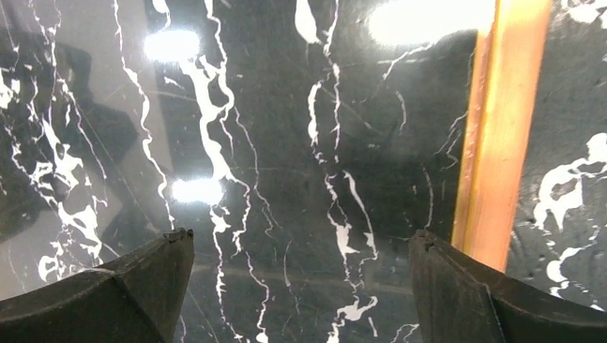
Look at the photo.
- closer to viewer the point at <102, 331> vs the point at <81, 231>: the point at <102, 331>
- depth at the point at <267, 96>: 0.184 metres
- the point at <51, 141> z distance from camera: 0.231 metres
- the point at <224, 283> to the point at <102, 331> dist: 0.135 metres
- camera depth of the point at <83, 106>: 0.217 metres
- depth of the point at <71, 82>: 0.216 metres
